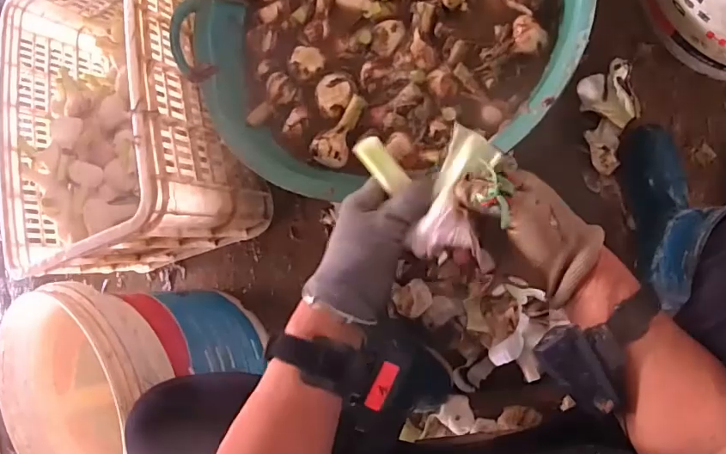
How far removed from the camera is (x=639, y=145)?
23.21 inches

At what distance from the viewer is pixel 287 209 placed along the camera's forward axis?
834mm

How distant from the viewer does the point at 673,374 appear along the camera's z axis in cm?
29.4

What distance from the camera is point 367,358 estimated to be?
1.304 feet

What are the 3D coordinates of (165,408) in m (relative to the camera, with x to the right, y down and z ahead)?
(-0.179, 0.166, 0.440)

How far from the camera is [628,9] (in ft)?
2.04

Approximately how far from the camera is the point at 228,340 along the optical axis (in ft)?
2.34

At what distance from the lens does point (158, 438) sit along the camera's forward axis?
439 millimetres

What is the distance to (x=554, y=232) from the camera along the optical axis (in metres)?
0.35

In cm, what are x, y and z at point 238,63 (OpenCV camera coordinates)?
(-17.7, -22.9, 70.9)

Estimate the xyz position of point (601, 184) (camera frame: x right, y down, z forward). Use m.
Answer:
(0.309, -0.053, 0.636)

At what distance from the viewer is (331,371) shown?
373 mm
